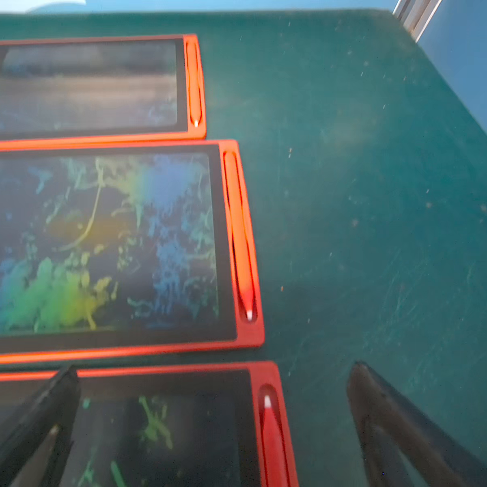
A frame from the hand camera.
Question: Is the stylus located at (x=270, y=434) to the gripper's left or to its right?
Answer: right

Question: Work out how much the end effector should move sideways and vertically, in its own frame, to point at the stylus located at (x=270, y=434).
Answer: 2.6 cm to the right and 5.6 cm down

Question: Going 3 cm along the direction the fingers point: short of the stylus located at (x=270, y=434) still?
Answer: nope

